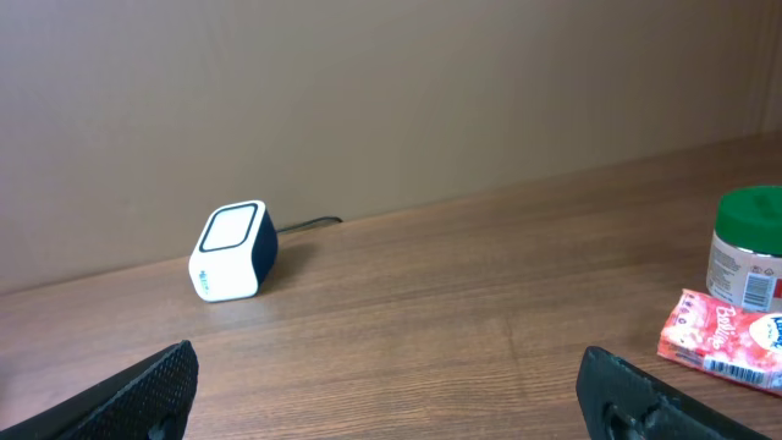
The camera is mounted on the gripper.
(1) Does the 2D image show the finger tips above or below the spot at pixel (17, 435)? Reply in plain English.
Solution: The finger tips appear above the spot at pixel (17, 435) in the 2D image.
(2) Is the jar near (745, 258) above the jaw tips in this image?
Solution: Yes.
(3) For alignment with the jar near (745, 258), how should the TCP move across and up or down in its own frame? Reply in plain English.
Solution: It's 0.253 m to the right and 0.070 m down in the gripper's frame.
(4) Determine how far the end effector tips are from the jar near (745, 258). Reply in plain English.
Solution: 0.314 m.
